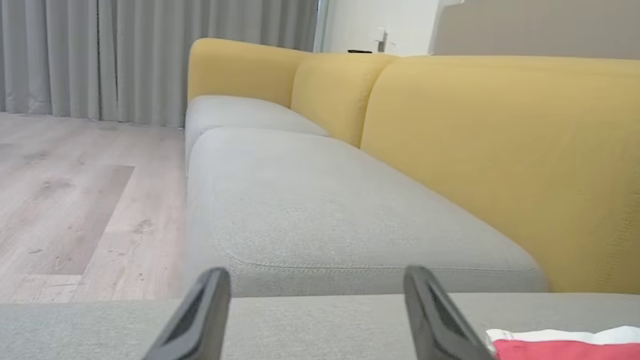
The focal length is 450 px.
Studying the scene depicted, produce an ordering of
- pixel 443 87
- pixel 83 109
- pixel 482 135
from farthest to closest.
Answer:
pixel 83 109 → pixel 443 87 → pixel 482 135

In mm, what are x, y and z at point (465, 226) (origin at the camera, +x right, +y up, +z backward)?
(261, -84, -798)

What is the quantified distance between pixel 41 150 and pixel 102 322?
2.31m

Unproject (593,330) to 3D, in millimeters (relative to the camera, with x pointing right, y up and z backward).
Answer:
(272, -148, -423)

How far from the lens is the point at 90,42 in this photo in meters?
3.21

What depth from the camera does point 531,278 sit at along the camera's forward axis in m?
0.72

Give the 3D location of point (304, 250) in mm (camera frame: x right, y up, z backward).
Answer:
(-22, -98, -613)

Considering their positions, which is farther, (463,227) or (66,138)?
(66,138)

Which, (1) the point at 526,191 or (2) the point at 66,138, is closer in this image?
(1) the point at 526,191

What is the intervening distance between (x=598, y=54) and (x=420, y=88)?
0.44 metres

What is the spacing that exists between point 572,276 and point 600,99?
29.4 cm

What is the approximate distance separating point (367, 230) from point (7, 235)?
114.7 centimetres

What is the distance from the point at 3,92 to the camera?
10.226 feet

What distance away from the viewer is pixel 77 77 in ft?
10.60

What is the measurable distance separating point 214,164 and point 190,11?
2671 millimetres

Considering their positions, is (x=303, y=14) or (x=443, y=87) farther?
(x=303, y=14)

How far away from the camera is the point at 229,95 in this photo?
2720 millimetres

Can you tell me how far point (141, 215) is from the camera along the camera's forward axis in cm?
158.4

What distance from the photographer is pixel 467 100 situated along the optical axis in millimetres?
1090

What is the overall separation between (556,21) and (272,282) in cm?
114.8

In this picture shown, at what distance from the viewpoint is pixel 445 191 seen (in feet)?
3.63

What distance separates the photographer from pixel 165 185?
1981mm

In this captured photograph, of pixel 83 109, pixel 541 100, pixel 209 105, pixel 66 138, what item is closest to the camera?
pixel 541 100
